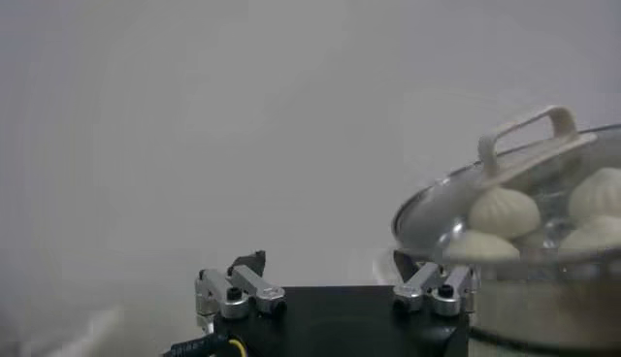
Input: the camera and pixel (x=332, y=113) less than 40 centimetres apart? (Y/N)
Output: N
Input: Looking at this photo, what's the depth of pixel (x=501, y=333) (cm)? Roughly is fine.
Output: 23 centimetres
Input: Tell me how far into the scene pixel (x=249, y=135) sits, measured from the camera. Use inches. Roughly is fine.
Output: 23 inches
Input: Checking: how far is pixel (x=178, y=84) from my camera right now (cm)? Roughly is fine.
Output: 56 centimetres
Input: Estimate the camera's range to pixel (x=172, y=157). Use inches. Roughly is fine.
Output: 23 inches
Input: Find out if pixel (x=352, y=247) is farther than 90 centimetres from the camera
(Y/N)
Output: N
